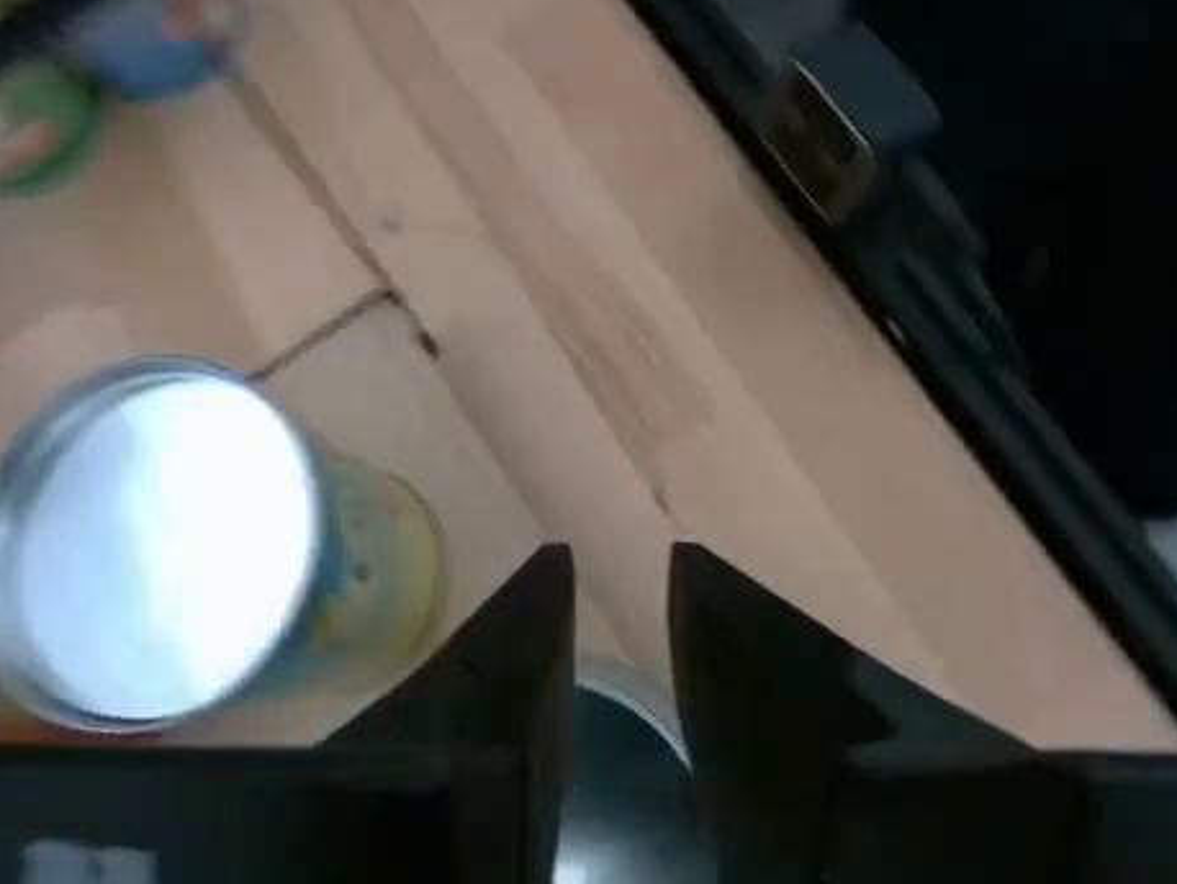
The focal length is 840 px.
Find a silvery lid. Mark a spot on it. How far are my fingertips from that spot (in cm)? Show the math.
Where the fingertips would meet: pixel (616, 574), depth ~ 11.0 cm
Silvery lid: pixel (147, 525), depth ~ 15.5 cm
Ahead = object depth - fingertip depth = 15.5 - 11.0 = 4.5 cm
Right of the fingertips ~ -8.3 cm
Down from the fingertips ~ -0.1 cm
Distance = sqrt(ahead**2 + right**2 + down**2) = sqrt(4.5**2 + (-8.3)**2 + (-0.1)**2) = 9.4 cm
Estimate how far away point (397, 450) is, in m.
0.251
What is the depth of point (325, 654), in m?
0.170
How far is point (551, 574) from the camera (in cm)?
9.4
